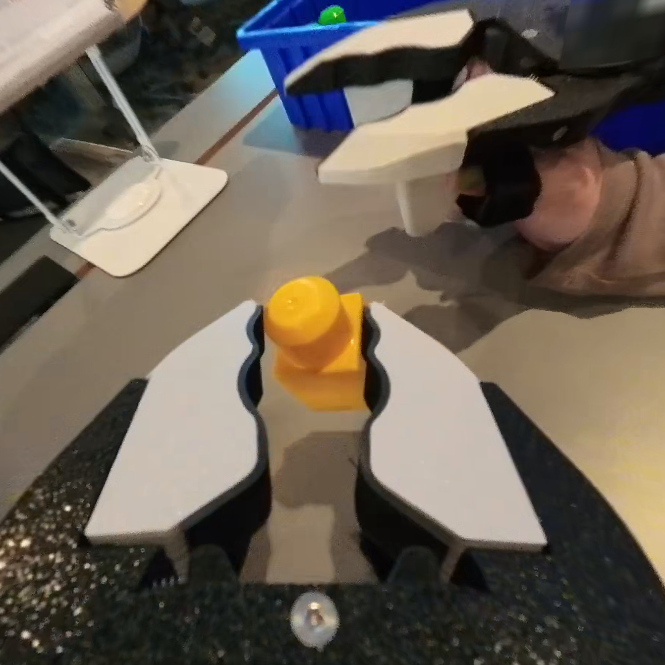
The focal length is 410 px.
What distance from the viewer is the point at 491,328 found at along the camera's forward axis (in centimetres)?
24.9

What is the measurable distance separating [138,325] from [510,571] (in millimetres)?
354

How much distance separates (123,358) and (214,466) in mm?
303

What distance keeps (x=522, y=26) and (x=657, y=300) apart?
161 millimetres

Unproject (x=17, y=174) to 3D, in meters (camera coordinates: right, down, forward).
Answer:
(-0.892, -0.443, 1.098)

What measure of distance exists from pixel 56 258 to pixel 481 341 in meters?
0.484

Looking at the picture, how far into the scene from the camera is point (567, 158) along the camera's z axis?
0.193 metres

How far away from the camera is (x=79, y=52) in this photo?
37.2 centimetres

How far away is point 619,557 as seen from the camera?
6.3 centimetres

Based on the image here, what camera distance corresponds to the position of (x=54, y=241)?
49.4 cm

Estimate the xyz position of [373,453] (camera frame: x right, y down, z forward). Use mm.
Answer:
(7, 23, 76)

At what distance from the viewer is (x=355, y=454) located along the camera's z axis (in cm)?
22.7

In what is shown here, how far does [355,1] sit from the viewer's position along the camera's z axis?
487 mm

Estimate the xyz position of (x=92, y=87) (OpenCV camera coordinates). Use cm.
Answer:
(-158.3, -159.5, 258.2)

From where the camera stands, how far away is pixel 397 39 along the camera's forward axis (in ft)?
0.630

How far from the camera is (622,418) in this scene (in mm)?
202
